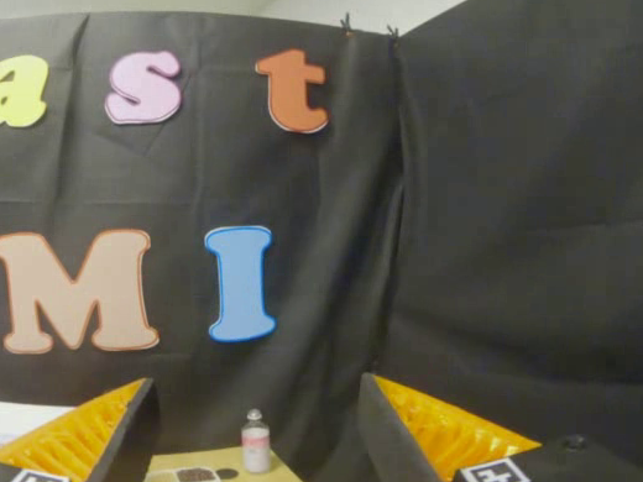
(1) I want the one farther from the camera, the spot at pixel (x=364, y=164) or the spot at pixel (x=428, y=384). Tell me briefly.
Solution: the spot at pixel (x=364, y=164)
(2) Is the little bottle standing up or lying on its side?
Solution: Standing upright
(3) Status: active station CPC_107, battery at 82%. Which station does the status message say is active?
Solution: The active station is CPC_107.
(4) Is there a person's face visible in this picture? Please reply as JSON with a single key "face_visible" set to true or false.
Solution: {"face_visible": false}
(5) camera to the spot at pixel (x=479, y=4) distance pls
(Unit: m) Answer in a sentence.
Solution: I'd say 0.889 m.
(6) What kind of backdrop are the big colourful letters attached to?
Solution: A black fabric-like curtain
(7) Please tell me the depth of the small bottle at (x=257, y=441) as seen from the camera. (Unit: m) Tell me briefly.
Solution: Close to 0.770 m.
